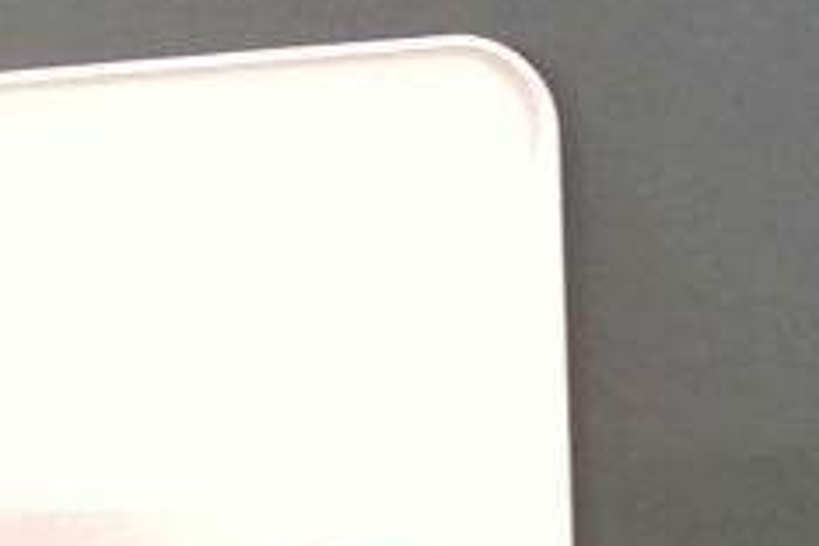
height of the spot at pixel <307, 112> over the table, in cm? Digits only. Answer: 0.0
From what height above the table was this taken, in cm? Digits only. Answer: 49.4
